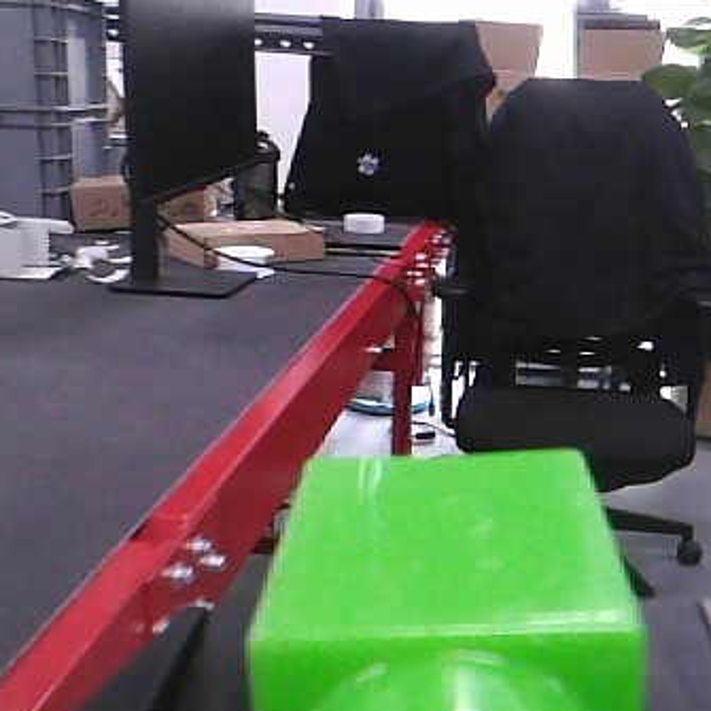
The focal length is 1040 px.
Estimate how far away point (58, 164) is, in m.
2.06
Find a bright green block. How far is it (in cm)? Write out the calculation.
Pixel: (446, 644)
Edge pixels: (254, 695), (642, 689)
Size in pixels = sqrt((642 - 254)^2 + (695 - 689)^2) = 388 px
True size ≈ 3.1 cm
Depth = focal length * true size / size in pixels = 1040 * 3.1 / 388 = 8.3 cm
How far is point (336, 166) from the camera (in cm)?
237.1
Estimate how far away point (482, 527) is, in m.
0.10
